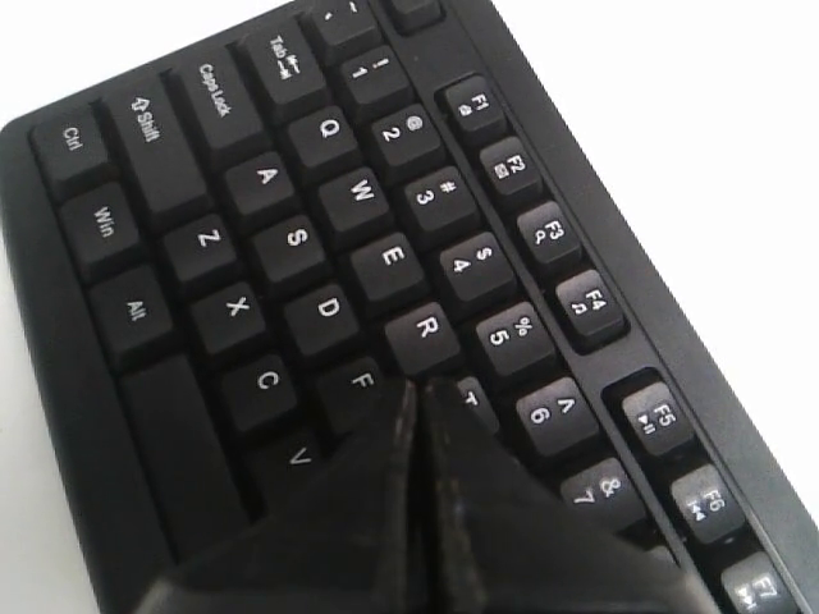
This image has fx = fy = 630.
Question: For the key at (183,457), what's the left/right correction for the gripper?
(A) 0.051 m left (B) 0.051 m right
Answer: A

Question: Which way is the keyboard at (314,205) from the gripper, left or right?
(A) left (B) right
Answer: A

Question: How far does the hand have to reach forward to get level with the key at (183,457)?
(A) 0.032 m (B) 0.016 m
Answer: B

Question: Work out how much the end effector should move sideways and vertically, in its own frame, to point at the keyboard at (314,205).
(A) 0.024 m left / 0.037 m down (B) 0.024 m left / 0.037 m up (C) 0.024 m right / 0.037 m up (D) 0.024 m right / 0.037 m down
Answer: B

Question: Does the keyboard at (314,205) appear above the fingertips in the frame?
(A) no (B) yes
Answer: B

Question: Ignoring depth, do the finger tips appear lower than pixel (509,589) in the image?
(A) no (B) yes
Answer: A

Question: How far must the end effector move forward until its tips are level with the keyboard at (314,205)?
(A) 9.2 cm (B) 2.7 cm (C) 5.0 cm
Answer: C

